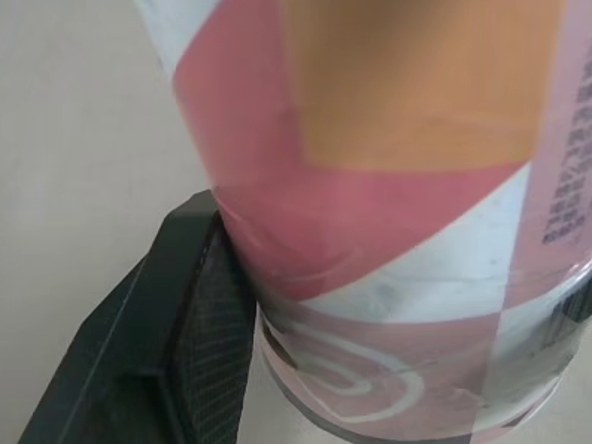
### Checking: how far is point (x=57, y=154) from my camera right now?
5.8 inches

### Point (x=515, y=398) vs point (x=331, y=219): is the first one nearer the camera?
nope

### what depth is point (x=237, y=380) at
3.1 inches

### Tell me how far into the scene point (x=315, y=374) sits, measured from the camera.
3.3 inches

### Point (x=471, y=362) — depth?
2.8 inches

